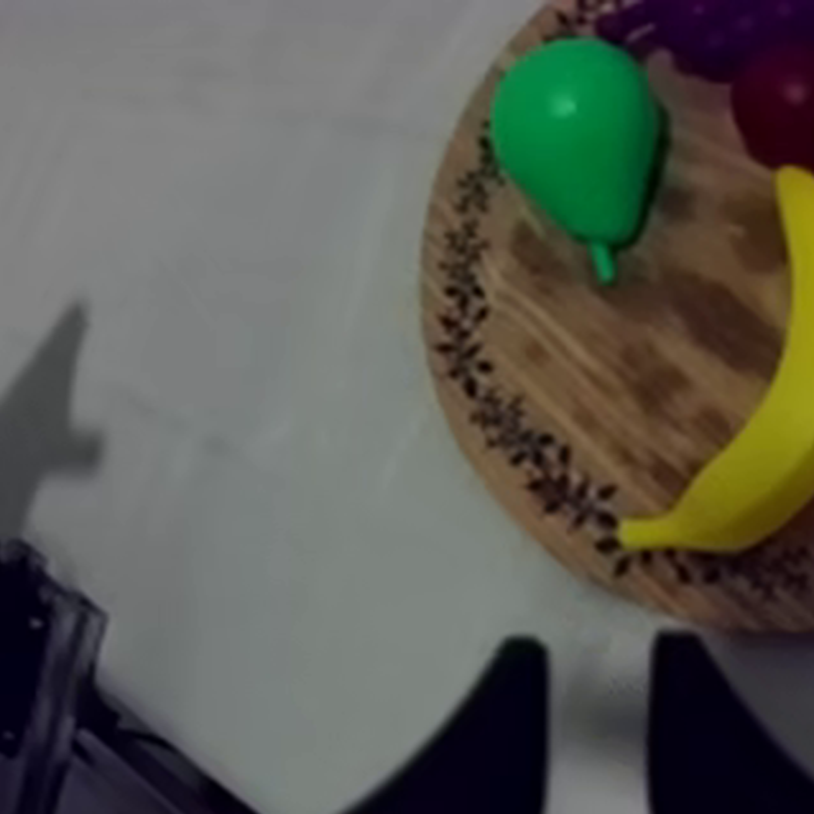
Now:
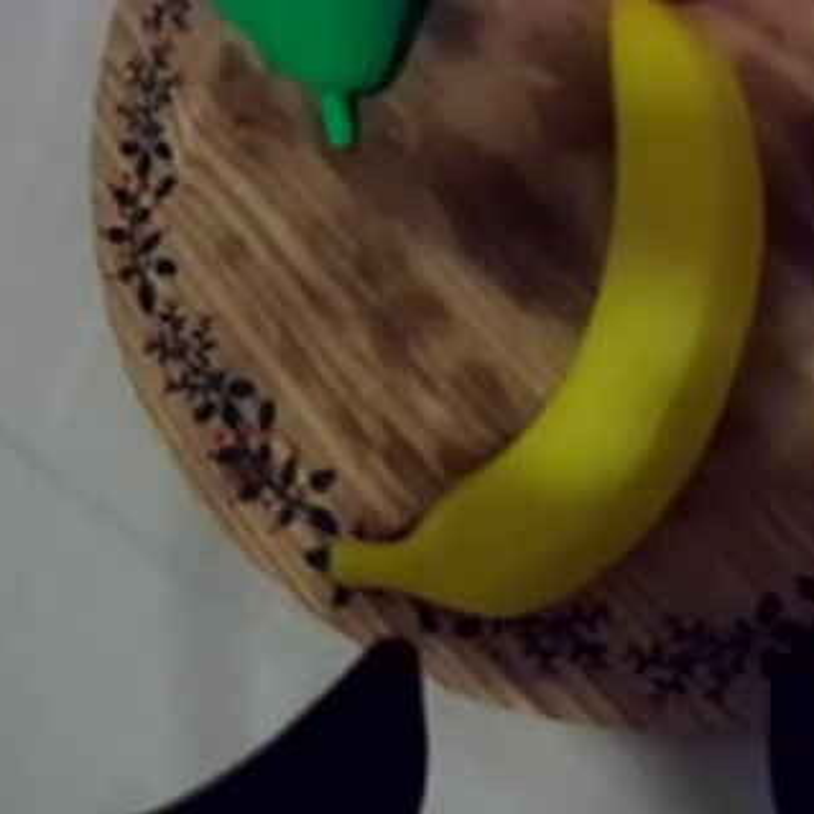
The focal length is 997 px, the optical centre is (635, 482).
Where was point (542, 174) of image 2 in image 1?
[740, 288]
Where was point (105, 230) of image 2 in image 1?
[435, 346]
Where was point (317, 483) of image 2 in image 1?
[603, 495]
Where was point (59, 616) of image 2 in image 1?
[381, 632]
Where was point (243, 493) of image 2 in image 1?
[548, 509]
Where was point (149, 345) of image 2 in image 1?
[472, 418]
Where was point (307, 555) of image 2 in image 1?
[597, 543]
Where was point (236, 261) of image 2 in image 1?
[537, 359]
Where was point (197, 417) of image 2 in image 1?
[512, 462]
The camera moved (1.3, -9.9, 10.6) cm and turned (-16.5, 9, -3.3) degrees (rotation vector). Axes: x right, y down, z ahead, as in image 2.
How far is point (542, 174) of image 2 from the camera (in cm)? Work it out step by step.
In image 1: (740, 288)
Lens distortion: too large to triangulate
Estimated depth ~ 22.1 cm
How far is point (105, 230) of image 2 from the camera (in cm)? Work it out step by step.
In image 1: (435, 346)
Lens distortion: too large to triangulate
Estimated depth ~ 23.6 cm
